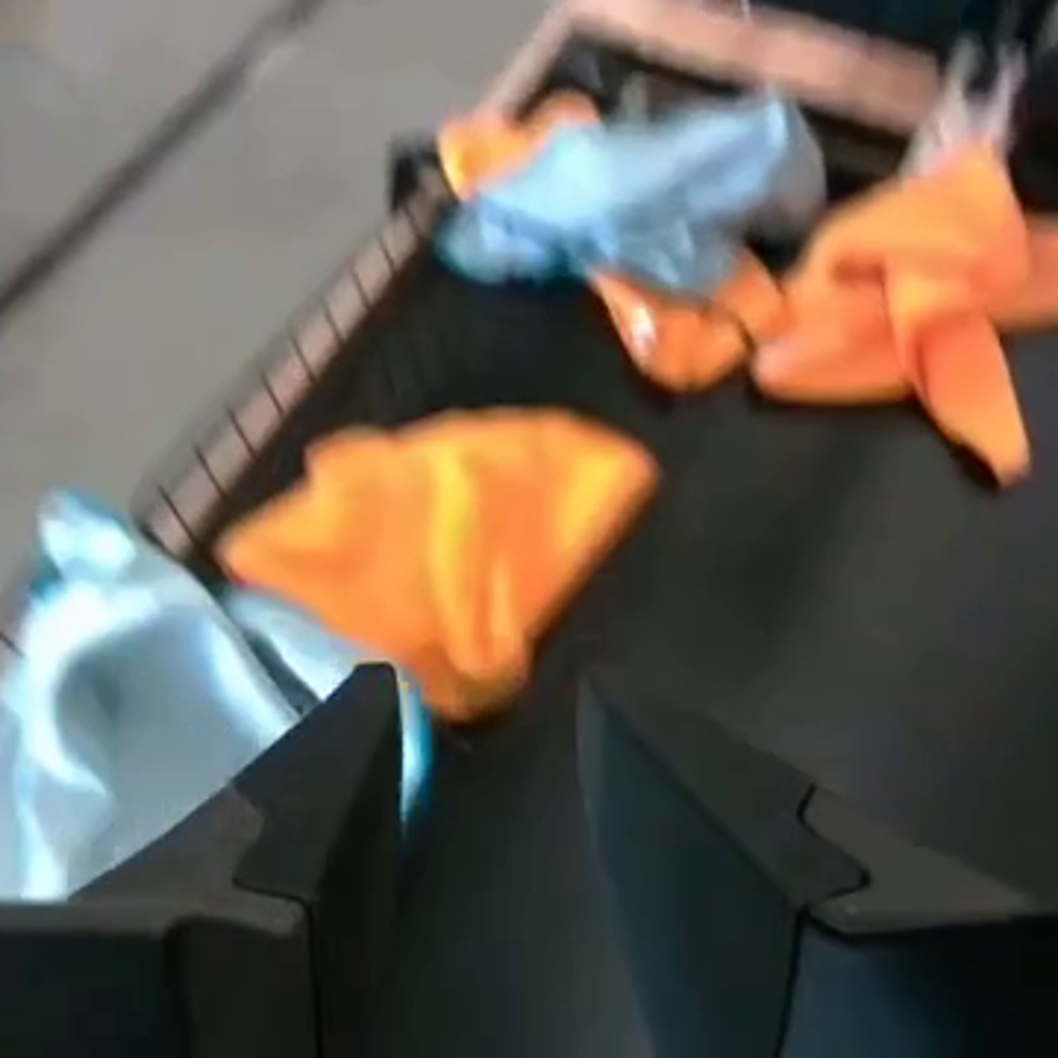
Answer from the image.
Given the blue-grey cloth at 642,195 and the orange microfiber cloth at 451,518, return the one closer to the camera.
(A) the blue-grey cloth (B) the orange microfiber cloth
B
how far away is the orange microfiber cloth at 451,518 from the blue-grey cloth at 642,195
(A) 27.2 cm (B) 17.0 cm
A
